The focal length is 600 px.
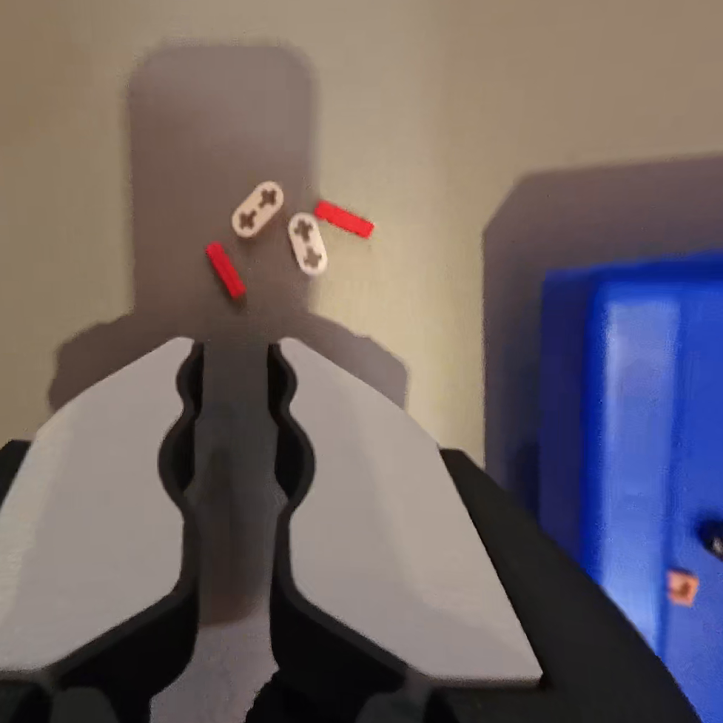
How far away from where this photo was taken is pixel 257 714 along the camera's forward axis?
0.178 metres

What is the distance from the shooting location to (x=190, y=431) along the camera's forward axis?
0.322 ft

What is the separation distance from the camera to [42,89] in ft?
0.474

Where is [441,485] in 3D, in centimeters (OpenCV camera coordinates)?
(1.1, 1.9, 9.3)

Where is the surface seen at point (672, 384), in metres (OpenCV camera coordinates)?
(0.053, 0.005, 0.120)

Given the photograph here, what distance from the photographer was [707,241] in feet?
0.552

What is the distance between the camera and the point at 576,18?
0.513 ft

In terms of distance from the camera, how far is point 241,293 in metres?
0.158

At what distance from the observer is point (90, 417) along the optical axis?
9.3 cm

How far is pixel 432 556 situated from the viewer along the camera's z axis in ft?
0.262

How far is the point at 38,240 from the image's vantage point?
0.151 metres
